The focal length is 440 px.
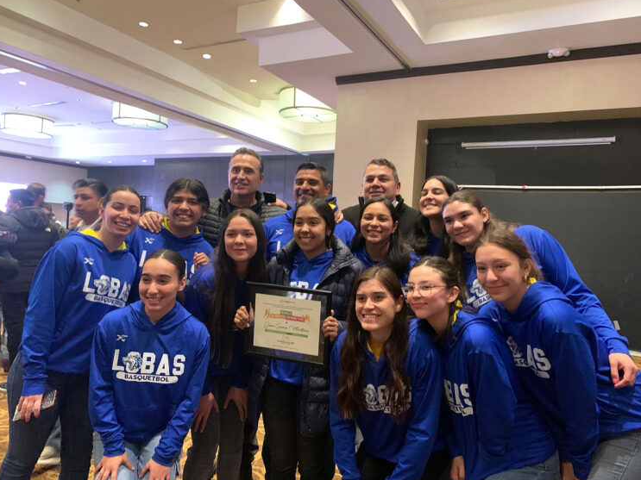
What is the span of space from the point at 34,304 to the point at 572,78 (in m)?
4.79

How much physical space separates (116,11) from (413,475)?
560cm

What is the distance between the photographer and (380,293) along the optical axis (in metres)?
1.78

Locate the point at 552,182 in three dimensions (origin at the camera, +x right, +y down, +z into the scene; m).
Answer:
(2.55, -0.63, 4.85)

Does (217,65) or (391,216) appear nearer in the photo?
(391,216)

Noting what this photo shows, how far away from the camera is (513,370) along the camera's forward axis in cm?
168

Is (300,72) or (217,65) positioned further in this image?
(217,65)

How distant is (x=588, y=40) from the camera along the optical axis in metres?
4.08

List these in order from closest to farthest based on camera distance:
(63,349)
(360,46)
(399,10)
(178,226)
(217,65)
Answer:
(63,349), (178,226), (399,10), (360,46), (217,65)

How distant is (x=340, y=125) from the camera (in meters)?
5.45

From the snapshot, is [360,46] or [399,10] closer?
[399,10]

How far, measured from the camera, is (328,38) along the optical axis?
467 centimetres

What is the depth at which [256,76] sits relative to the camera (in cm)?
716

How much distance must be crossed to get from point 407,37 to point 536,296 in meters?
3.40

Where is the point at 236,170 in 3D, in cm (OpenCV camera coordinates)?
(-53, -44, 281)

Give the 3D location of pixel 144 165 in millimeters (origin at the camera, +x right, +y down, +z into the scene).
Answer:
(-5914, -2523, 14991)

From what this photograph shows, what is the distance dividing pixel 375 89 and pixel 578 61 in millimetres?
2085

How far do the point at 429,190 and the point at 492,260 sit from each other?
2.98 feet

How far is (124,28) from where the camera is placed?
5608 mm

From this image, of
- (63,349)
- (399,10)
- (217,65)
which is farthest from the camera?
(217,65)

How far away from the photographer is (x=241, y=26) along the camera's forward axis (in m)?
4.91

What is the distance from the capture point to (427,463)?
1.81m

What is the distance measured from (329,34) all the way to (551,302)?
3.99 metres
